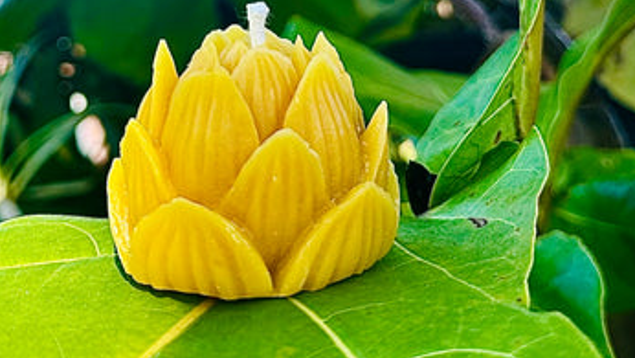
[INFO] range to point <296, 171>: 0.26 metres
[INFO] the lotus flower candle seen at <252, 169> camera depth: 0.25 metres
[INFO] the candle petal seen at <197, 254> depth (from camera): 0.25 metres
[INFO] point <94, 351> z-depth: 0.24 metres
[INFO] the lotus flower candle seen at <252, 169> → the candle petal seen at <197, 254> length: 0.02 metres
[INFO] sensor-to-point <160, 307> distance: 0.25 metres
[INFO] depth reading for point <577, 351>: 0.22 metres
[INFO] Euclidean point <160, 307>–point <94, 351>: 0.02 metres
